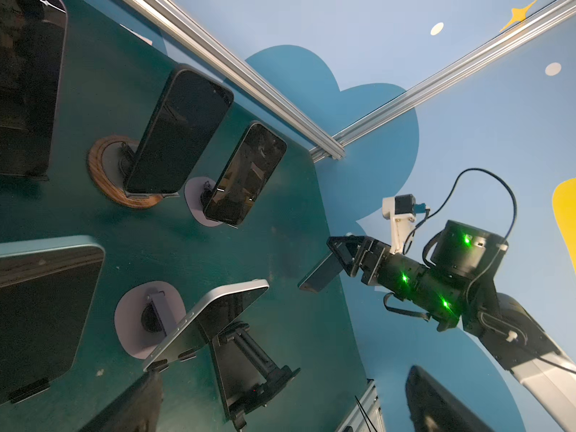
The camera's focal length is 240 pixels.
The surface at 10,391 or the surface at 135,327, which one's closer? the surface at 10,391
